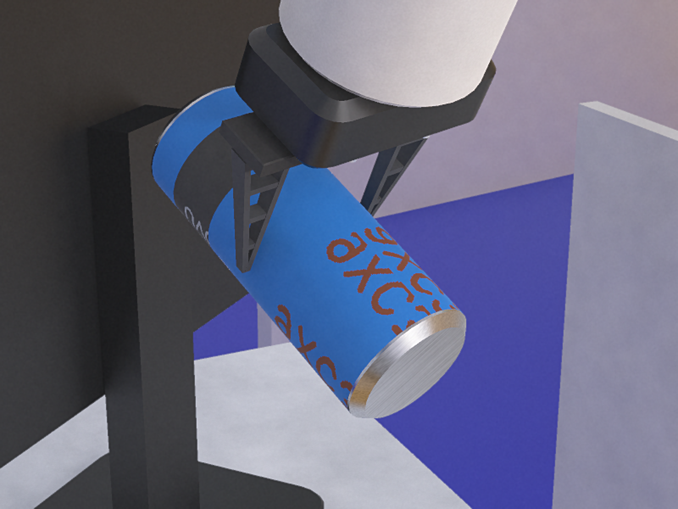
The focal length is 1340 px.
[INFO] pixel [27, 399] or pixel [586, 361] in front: pixel [27, 399]
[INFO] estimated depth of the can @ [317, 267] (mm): 467
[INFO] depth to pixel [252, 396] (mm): 1031
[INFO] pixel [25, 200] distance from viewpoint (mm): 662
